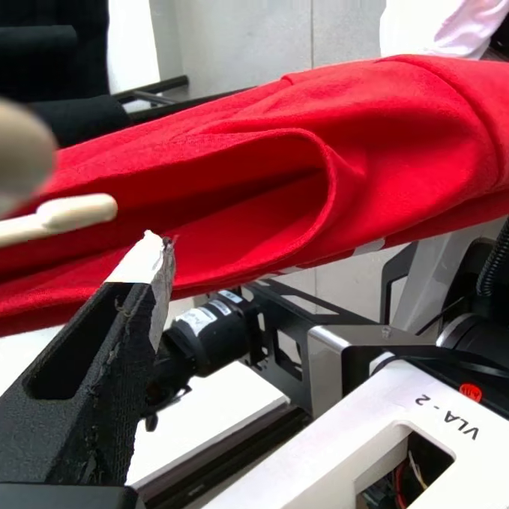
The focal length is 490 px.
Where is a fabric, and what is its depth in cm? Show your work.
Pixel: (437, 27)
Opposite edges: (380, 29), (496, 29)
Span in pixels = 496 - 380 = 116 px
True span ≈ 11.5 cm
Distance = focal length * true span / span in pixels = 490 * 11.5 / 116 = 48.6 cm
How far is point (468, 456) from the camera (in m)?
0.37
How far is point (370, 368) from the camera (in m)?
0.47
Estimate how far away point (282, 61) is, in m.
1.17
